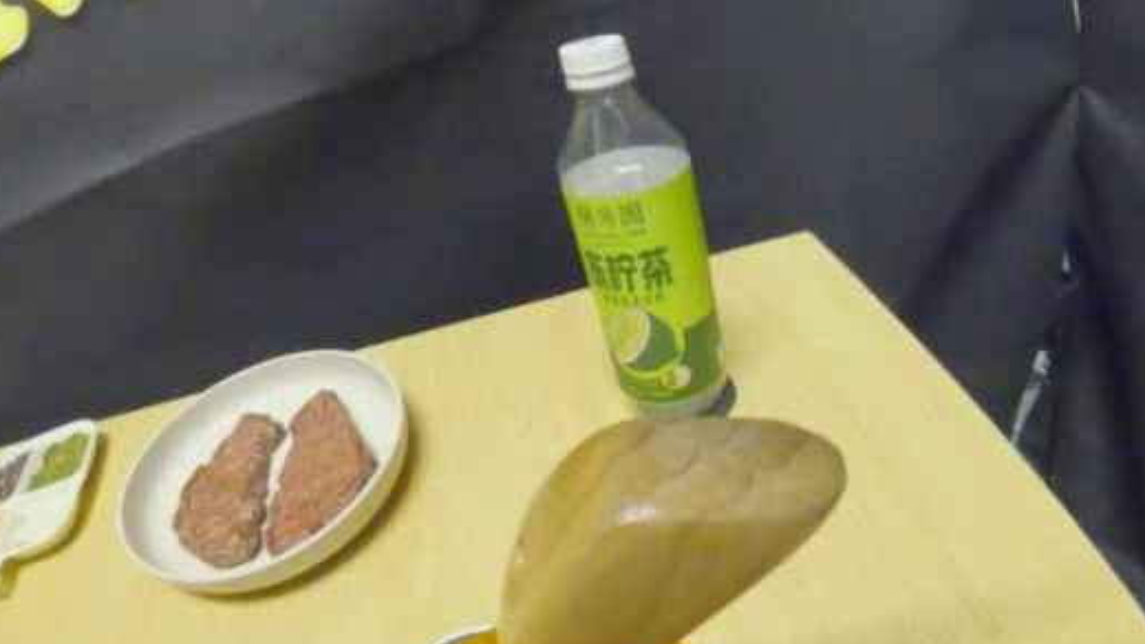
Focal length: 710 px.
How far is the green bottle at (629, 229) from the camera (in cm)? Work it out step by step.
Real size ≈ 5.7 cm
Opposite edges: (576, 240), (700, 215)
Size in the image = sqrt((700 - 576)^2 + (240 - 215)^2) = 126 px
Depth = focal length * real size / size in the image = 710 * 5.7 / 126 = 32.1 cm
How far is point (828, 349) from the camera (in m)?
0.39
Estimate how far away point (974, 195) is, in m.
0.63
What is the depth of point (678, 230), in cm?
30.6
